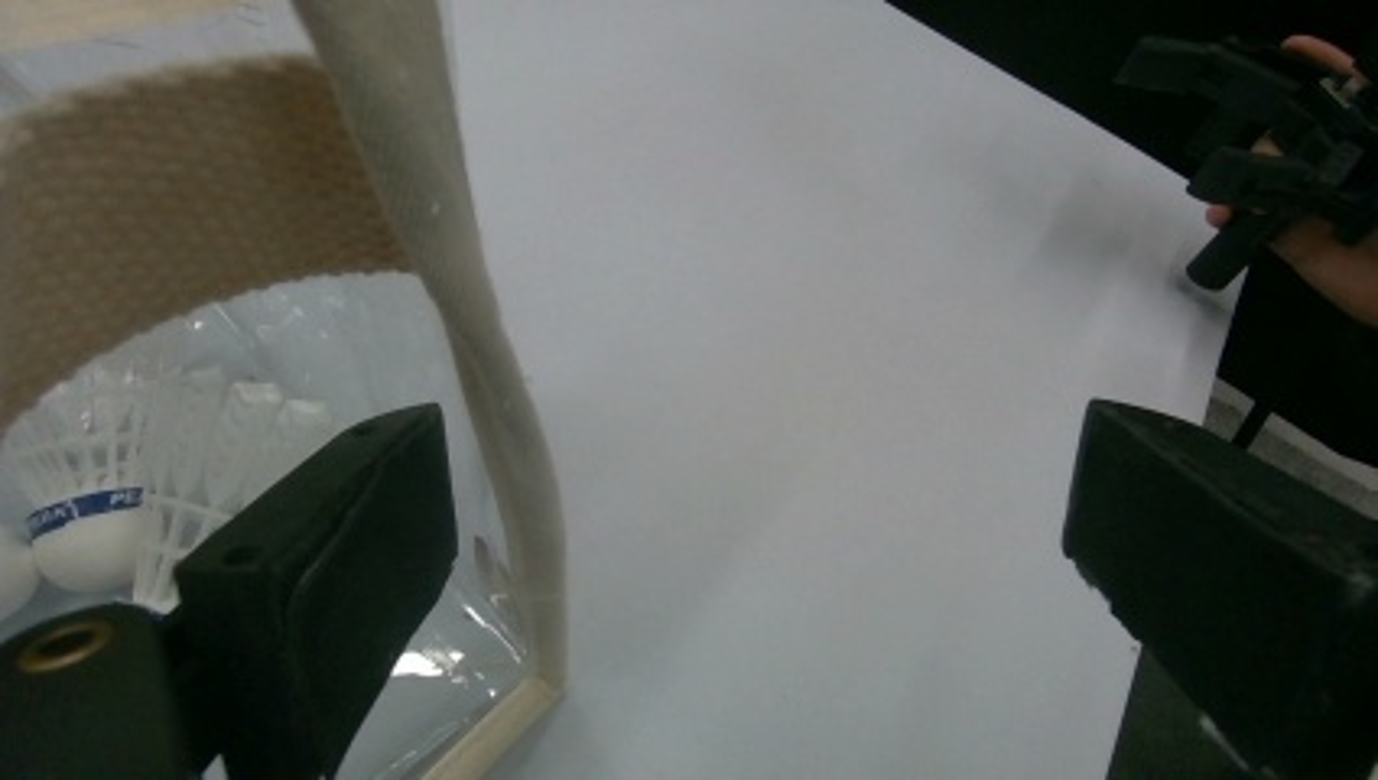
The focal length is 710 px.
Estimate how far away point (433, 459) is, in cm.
8.6
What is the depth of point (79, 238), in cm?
5.9
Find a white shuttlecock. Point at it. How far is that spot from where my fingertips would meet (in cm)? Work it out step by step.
Where the fingertips would meet: at (750, 436), depth ~ 11.4 cm
White shuttlecock: at (73, 443), depth ~ 18.8 cm
Forward = object depth - fingertip depth = 18.8 - 11.4 = 7.4 cm
Right of the fingertips ~ -17.5 cm
Down from the fingertips ~ 0.7 cm
Total distance = sqrt(forward**2 + right**2 + down**2) = sqrt(7.4**2 + (-17.5)**2 + 0.7**2) = 19.0 cm
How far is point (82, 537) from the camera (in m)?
0.180
